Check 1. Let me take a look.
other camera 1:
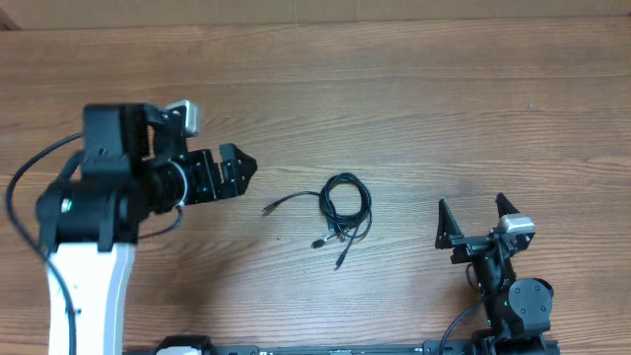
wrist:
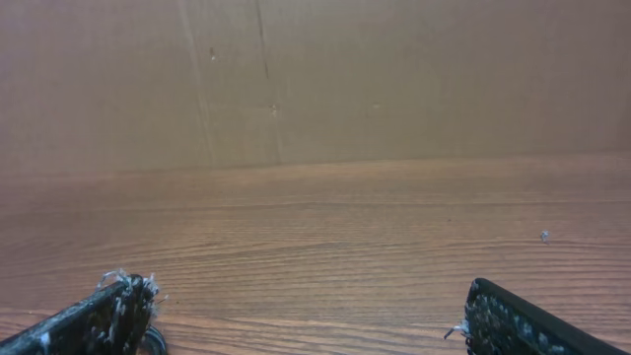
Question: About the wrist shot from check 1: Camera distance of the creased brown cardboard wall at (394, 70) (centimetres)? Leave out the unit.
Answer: 54.3

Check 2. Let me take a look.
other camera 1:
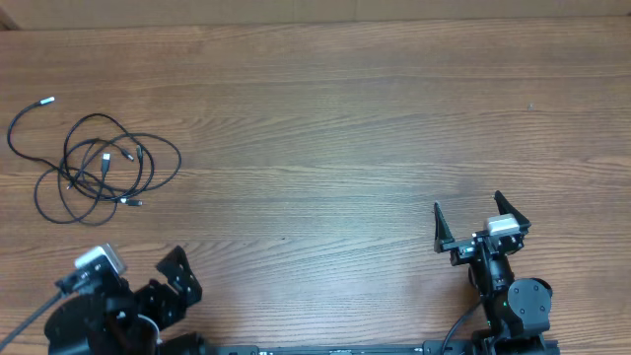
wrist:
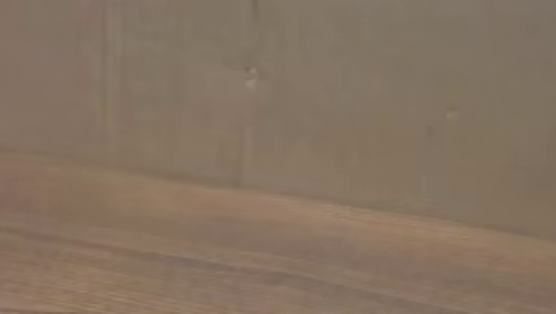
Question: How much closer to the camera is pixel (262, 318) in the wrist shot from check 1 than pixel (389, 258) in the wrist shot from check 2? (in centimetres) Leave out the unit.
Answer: 22.3

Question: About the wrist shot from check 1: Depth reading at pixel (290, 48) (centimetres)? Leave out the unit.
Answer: 55.2

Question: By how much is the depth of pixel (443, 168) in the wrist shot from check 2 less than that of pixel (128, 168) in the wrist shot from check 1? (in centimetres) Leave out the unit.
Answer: 9.8

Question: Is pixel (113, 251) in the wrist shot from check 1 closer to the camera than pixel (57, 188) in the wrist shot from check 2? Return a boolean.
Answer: true

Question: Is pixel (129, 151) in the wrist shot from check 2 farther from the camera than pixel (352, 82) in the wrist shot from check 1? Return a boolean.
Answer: true

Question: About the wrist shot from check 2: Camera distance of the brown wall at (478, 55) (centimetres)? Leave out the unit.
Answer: 56.8

